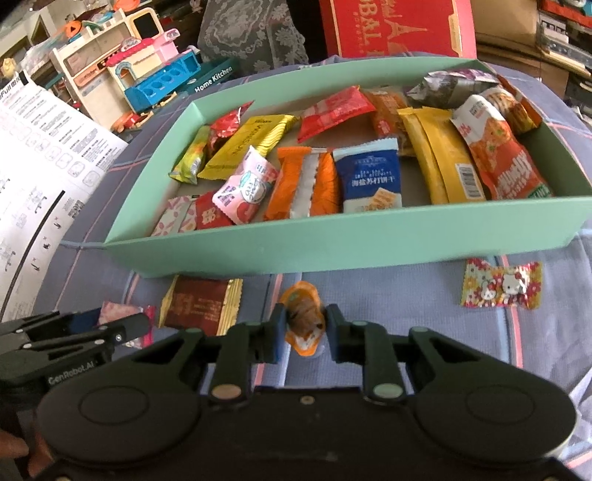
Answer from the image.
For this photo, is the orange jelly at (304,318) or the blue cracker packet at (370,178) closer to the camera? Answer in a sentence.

Pretty sure it's the orange jelly.

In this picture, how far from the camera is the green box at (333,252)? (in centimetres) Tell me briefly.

Depth: 17.1 centimeters.

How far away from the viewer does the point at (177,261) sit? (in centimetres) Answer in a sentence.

Its depth is about 19.8 centimeters.

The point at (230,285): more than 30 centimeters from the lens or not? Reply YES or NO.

NO

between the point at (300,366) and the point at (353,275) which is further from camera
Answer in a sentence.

That would be the point at (353,275).

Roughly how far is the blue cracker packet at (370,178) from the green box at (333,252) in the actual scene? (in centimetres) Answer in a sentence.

I'd say 6.7 centimeters.

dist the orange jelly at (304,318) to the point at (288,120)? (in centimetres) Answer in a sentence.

The distance is about 22.7 centimeters.

